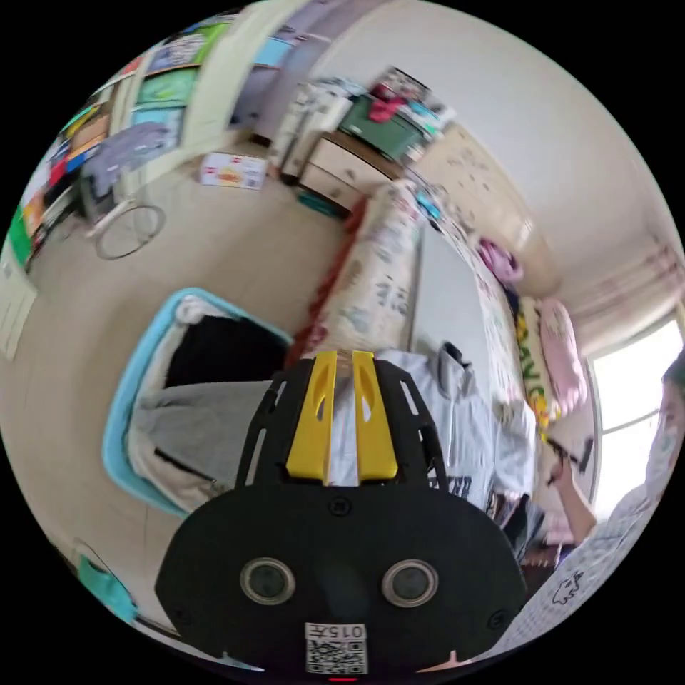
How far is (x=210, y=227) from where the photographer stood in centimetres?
66.5

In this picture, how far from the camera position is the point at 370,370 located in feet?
0.346

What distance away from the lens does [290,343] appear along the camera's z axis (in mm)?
461

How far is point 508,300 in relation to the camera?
3.791ft

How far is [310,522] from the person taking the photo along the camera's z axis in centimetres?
4.1

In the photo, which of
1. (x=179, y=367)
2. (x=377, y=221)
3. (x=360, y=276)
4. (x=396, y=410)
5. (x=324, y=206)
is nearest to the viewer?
(x=396, y=410)

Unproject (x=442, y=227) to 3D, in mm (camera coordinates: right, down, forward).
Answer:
(506, -639, 858)

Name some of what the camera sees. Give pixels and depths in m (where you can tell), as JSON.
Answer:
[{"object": "box", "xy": [231, 170]}, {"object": "shirt", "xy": [464, 428], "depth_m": 0.410}, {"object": "blue laundry basket", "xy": [118, 428]}, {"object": "stool", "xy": [120, 228]}]

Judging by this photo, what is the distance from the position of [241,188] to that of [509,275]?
1.837 metres

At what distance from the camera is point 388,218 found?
1.985 feet

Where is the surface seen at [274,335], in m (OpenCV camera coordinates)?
(-0.161, -0.032, 0.438)

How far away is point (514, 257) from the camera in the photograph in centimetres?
112.5

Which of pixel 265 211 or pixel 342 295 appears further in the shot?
pixel 265 211

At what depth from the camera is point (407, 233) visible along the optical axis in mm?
596

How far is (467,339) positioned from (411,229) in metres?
0.433

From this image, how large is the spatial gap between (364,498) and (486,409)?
2.087 feet

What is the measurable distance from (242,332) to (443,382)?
0.452 m

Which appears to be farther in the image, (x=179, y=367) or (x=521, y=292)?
(x=521, y=292)
